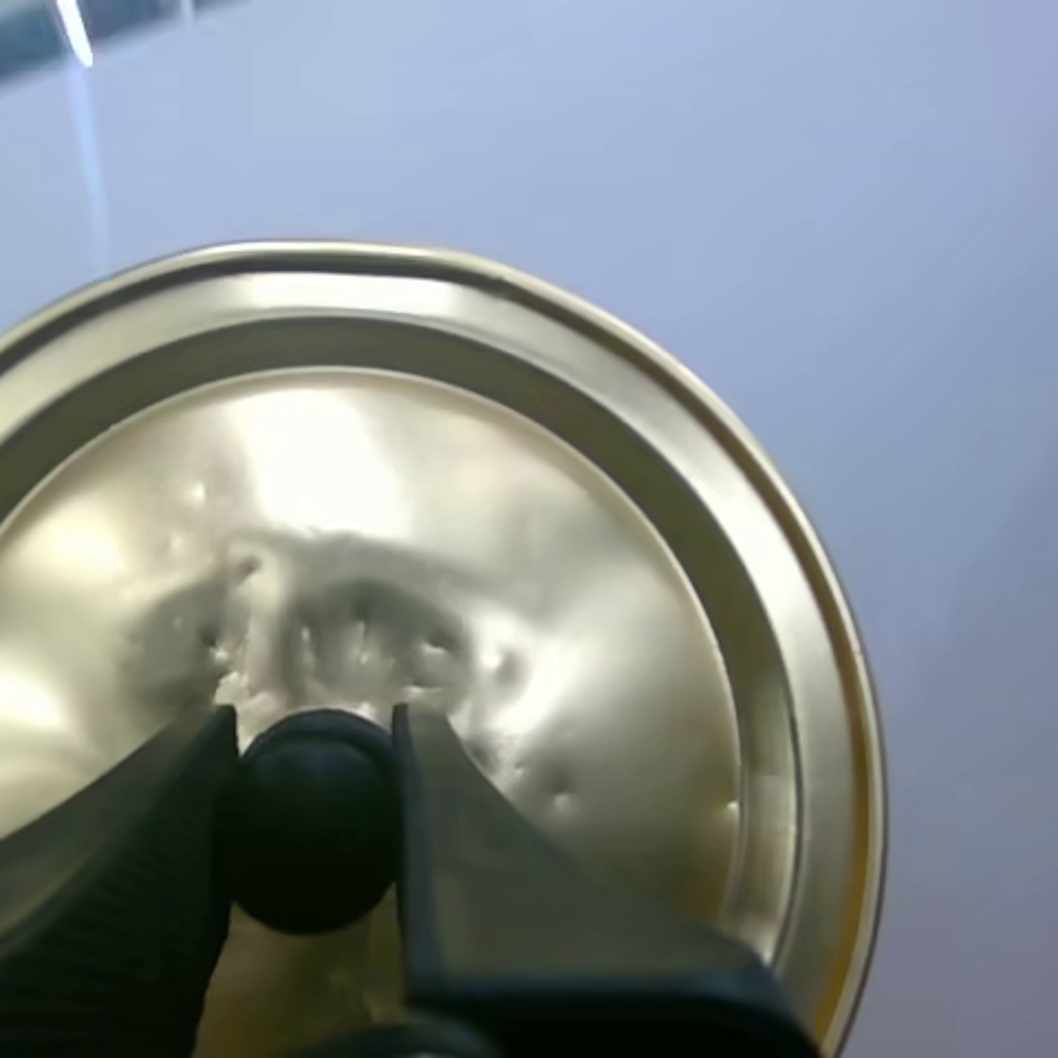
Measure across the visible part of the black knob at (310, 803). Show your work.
Real size ~ 2.9 cm
Edge pixels: (310, 713), (310, 933)
Size in the image = 933 - 713 = 220 px
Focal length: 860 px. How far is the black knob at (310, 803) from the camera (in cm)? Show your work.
Depth = focal length * real size / size in the image = 860 * 2.9 / 220 = 11.3 cm
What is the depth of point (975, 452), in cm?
48.8
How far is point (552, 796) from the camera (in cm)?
14.3
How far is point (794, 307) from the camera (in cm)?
48.9
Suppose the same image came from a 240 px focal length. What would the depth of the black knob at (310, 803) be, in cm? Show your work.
Depth = focal length * real size / size in the image = 240 * 2.9 / 220 = 3.2 cm
